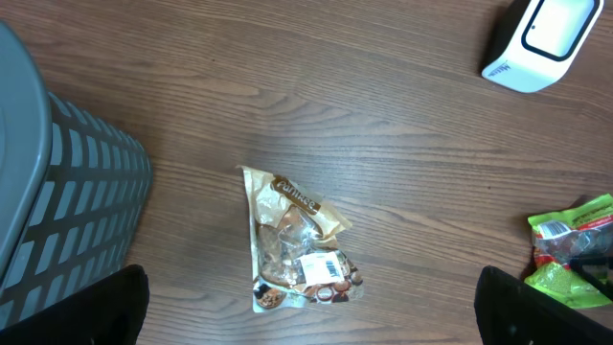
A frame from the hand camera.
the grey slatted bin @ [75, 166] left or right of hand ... left
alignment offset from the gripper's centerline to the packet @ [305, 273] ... 0.4 cm to the left, 21.3 cm down
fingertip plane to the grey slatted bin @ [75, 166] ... 12.0 cm
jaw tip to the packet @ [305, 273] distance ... 31.1 cm
